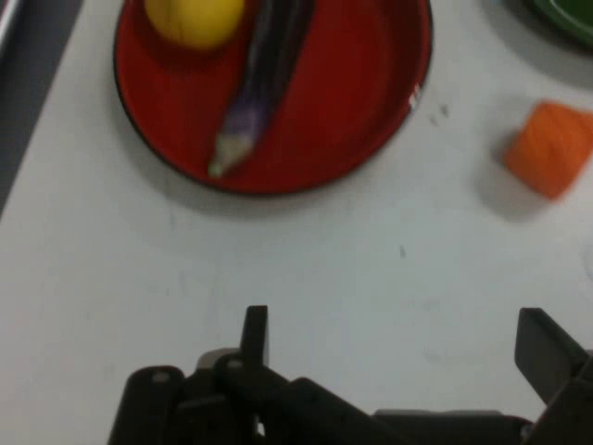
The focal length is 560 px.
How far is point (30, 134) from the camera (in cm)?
47.8
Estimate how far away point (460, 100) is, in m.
0.436
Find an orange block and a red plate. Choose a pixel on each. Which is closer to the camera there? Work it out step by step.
Orange block: at (550, 148), depth ~ 36.3 cm
Red plate: at (352, 120), depth ~ 43.5 cm
Comparison: 36.3 < 43.5
Closer to the camera: orange block
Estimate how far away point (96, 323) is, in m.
0.431
